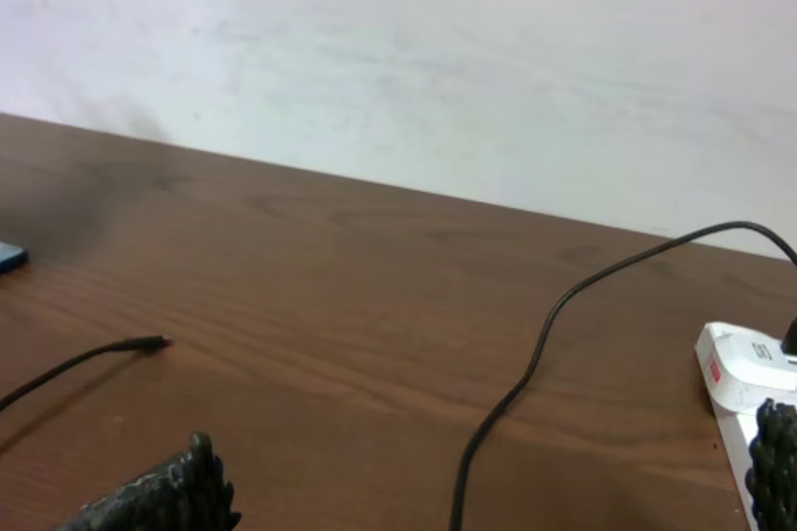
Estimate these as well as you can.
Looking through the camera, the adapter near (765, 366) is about thirty-two centimetres away.
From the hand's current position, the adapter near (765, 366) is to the right.
